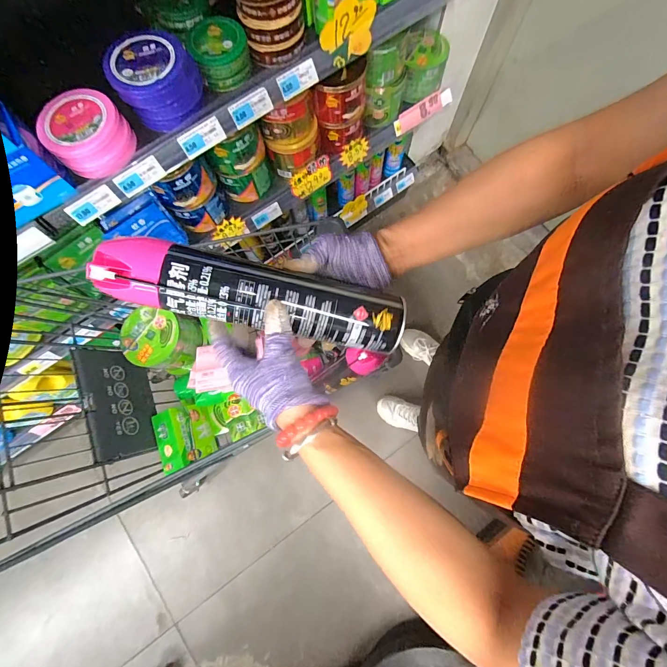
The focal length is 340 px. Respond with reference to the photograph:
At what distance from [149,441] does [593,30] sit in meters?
1.74

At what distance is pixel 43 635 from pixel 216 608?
0.66 meters

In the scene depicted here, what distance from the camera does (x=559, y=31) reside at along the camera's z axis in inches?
42.22

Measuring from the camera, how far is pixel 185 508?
1.19m

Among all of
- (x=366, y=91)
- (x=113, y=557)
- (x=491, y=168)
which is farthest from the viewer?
(x=113, y=557)

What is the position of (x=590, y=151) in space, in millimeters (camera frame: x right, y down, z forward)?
(219, -155, 290)

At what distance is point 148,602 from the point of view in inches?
46.80

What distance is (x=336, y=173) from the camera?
0.94m

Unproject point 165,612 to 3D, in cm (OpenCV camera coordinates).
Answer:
(-57.4, 95.5, 116.6)

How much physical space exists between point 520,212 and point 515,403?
215mm

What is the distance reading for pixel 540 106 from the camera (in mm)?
1292

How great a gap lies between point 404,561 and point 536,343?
0.605 ft

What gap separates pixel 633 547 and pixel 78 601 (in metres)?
1.72

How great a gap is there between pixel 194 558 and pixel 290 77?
1421 mm

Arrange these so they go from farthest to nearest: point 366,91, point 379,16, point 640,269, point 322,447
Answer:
point 366,91 > point 379,16 > point 322,447 > point 640,269

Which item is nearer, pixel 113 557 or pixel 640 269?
pixel 640 269

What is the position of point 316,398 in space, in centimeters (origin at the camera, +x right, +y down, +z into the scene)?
(-1.5, 5.7, 30.1)

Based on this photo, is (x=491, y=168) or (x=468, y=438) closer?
(x=491, y=168)

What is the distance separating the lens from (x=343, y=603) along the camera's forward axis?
111.8 cm

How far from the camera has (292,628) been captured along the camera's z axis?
1.11m

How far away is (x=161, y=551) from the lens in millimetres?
1187

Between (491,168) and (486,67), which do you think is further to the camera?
(486,67)

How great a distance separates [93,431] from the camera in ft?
2.07
